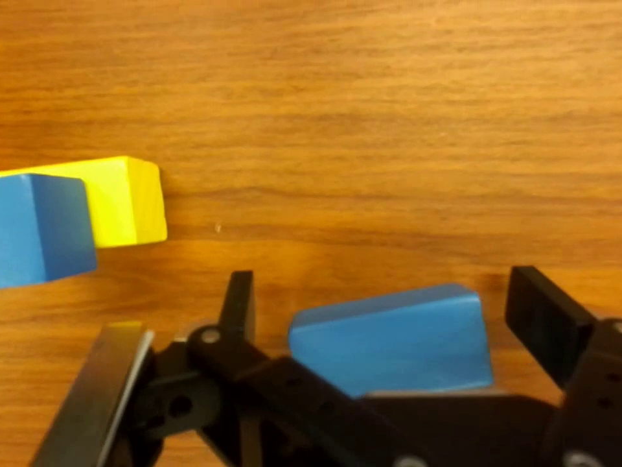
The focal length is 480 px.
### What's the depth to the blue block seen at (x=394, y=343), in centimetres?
14.8

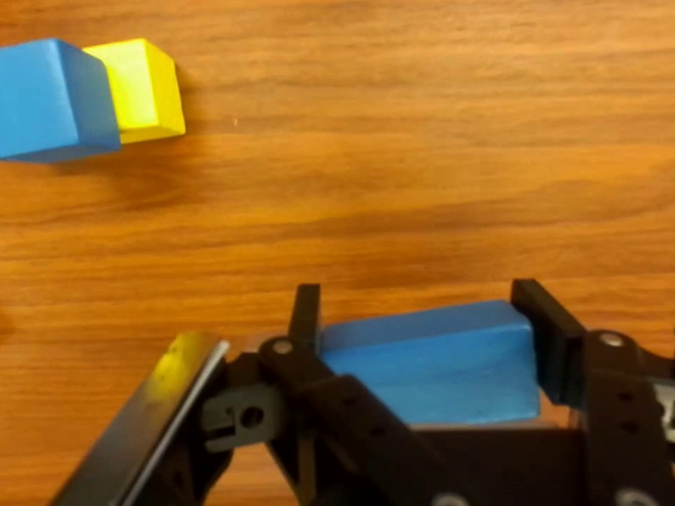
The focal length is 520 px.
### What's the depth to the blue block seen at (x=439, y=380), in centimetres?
14.3

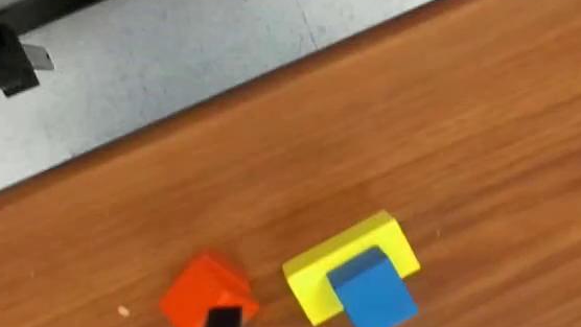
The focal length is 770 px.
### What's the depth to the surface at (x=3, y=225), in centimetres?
38.9

